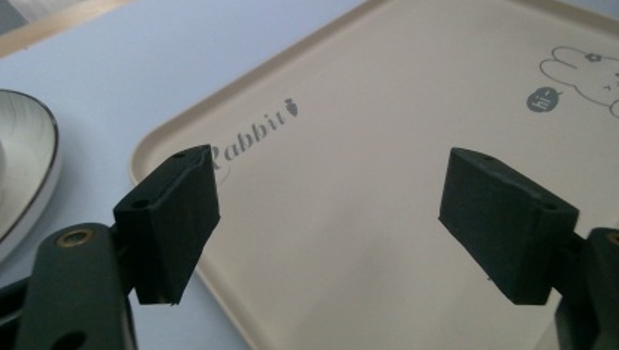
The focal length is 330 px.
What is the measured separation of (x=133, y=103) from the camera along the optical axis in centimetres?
27.5

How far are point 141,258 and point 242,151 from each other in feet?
0.541

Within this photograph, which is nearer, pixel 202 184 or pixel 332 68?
pixel 202 184

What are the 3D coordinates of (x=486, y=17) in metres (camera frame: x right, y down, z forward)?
(0.170, -0.151, 0.309)

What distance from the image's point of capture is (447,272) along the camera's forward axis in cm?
17.9

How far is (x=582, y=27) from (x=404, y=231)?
10.52 inches

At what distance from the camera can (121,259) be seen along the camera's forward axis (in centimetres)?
7.2

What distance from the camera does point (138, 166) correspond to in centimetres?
22.5

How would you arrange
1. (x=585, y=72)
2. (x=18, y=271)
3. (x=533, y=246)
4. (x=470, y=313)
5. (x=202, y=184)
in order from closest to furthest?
(x=533, y=246) < (x=202, y=184) < (x=470, y=313) < (x=18, y=271) < (x=585, y=72)

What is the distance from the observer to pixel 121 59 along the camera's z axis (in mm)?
310

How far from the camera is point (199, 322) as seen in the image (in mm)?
174

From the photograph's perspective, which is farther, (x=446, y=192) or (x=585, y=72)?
(x=585, y=72)

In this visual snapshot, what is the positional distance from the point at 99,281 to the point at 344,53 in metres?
0.274

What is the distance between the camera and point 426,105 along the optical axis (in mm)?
248

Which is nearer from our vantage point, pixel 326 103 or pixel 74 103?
pixel 326 103

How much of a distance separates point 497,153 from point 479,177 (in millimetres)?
151

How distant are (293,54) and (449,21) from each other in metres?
0.153

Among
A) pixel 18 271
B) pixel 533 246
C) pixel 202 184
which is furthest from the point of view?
pixel 18 271

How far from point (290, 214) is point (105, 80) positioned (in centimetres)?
22.7

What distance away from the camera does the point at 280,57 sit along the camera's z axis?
280 millimetres

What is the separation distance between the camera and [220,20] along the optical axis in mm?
337

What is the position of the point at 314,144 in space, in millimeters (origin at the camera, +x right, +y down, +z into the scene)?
(4, -22, 235)

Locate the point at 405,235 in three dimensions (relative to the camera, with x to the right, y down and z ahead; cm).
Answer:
(5.7, 3.6, 19.2)
